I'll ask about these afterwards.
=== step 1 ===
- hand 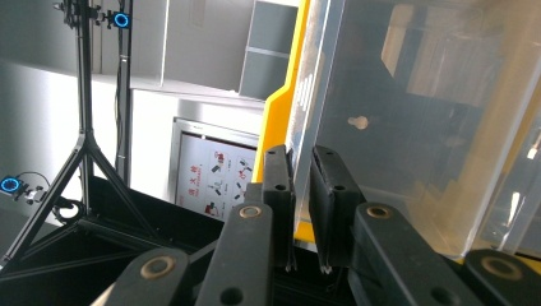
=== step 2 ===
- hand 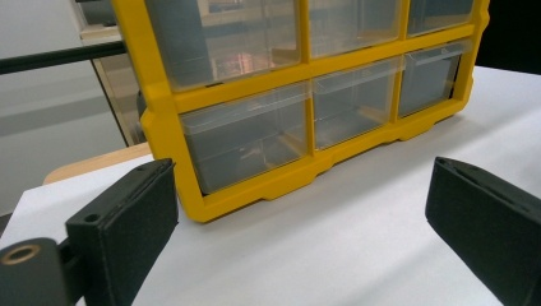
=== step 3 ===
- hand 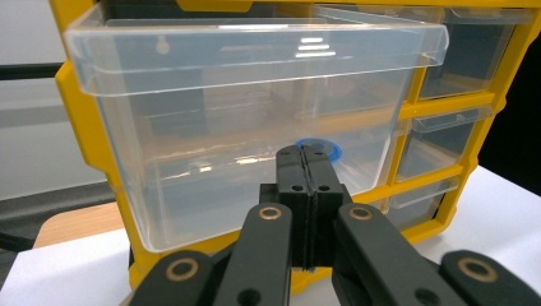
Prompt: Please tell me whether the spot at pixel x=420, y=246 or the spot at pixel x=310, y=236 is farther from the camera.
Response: spot at pixel x=420, y=246

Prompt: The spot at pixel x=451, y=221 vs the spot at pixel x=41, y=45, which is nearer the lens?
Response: spot at pixel x=451, y=221

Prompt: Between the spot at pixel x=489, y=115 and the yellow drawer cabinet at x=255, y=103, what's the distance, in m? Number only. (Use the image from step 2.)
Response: 0.4

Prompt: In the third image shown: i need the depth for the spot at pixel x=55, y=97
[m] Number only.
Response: 1.1

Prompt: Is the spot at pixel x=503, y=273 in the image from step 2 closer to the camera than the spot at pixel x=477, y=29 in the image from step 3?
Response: yes

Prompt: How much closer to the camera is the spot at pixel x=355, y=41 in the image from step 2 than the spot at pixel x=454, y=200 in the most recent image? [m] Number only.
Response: 0.1

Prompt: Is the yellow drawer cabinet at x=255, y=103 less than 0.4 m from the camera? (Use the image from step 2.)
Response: yes

